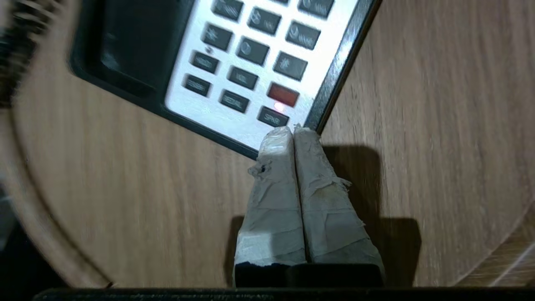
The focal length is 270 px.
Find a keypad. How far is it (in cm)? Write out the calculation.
Location: (264, 20)
Edge pixels: (250, 16), (277, 26)
Span in the image = sqrt((277 - 250)**2 + (26 - 16)**2) = 29 px
True span ~ 1.5 cm
Depth = focal length * true span / span in the image = 270 * 1.5 / 29 = 14.0 cm
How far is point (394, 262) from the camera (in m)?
0.155
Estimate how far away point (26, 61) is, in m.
0.193
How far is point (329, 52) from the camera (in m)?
0.128
